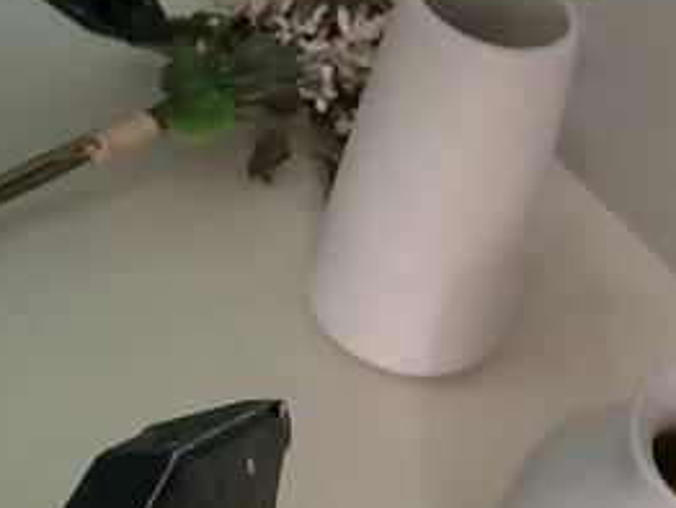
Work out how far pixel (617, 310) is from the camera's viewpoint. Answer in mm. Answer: 439 millimetres.
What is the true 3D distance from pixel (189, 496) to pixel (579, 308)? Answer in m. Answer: 0.377 metres.
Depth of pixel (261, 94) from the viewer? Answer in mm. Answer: 438 millimetres.
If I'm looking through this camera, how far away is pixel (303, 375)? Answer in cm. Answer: 38.9 centimetres.
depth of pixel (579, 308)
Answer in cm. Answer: 43.6 centimetres.
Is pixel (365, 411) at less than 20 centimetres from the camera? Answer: No.
